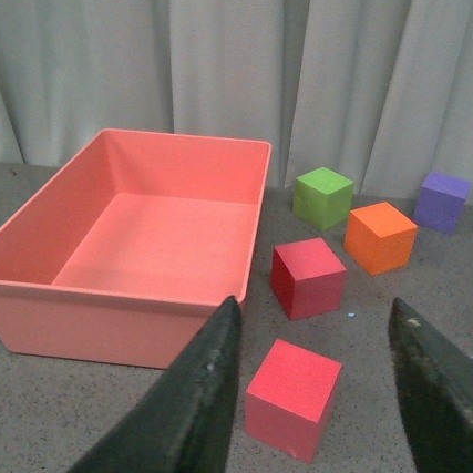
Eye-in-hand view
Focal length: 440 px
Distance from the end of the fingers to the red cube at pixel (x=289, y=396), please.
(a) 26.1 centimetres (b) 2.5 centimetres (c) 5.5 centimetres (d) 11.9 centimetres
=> a
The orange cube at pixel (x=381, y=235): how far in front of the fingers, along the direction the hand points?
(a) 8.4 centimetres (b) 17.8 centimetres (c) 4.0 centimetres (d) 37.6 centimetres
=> d
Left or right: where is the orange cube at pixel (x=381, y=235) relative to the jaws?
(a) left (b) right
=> b
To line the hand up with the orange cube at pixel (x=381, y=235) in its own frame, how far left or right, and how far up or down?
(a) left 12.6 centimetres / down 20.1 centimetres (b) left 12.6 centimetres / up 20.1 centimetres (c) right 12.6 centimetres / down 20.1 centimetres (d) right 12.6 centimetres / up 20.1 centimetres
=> c
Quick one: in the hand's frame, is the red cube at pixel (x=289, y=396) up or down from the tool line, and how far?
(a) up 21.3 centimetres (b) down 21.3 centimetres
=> b
